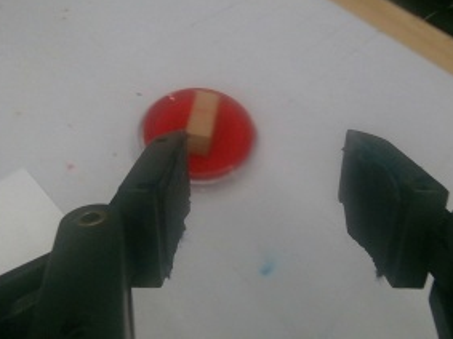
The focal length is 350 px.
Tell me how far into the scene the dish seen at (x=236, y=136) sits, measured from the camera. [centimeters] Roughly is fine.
about 24 cm
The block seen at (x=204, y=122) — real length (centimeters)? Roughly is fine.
about 4 cm
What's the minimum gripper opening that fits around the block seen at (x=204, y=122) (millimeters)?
about 17 mm
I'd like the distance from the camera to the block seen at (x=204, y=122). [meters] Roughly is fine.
about 0.22 m
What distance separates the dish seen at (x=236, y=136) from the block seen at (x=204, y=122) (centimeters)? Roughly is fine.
about 3 cm
